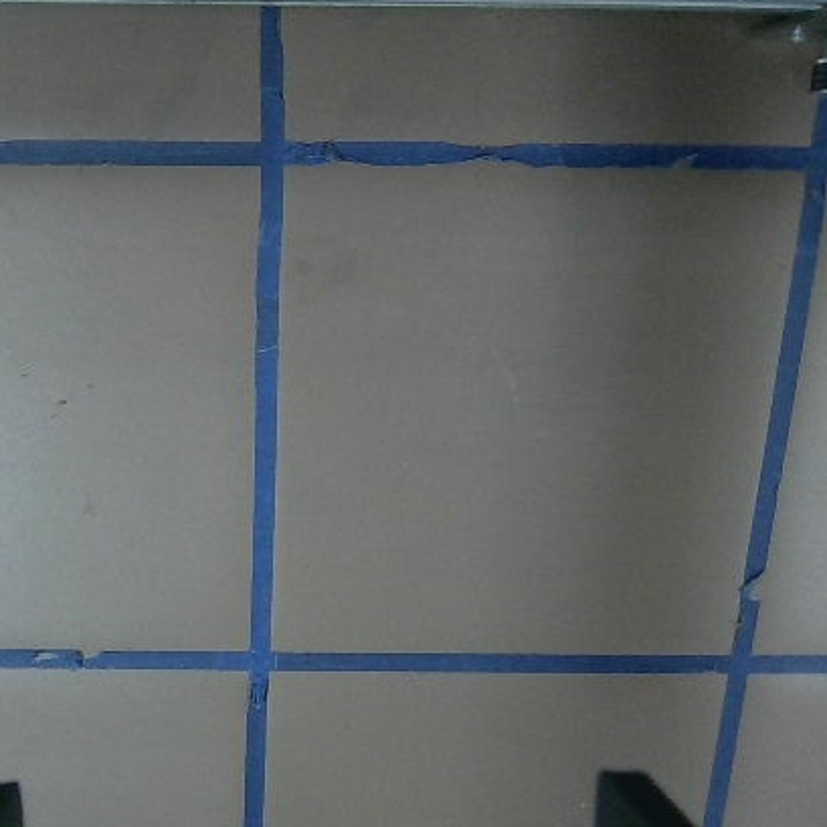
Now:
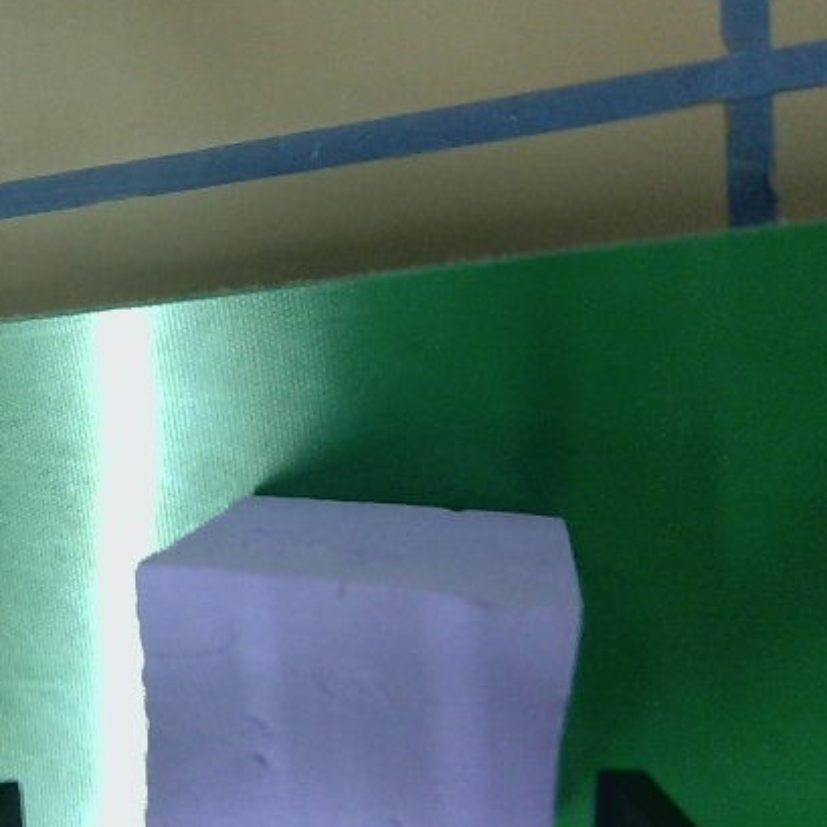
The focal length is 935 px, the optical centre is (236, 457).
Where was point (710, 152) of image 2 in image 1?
out of view
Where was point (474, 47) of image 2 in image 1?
out of view
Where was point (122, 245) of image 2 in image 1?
out of view
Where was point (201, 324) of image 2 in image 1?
out of view
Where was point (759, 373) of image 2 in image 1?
out of view
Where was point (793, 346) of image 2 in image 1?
out of view
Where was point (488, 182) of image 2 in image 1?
out of view
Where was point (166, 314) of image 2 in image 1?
out of view
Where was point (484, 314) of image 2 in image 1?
out of view
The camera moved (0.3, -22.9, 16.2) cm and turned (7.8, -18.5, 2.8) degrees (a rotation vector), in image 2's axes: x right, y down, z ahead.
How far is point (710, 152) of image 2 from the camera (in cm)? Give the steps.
Same point in image 1: out of view, so can't triangulate
Estimated depth: about 21.1 cm
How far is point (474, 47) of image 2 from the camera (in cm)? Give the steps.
Same point in image 1: out of view, so can't triangulate
Estimated depth: about 22.3 cm
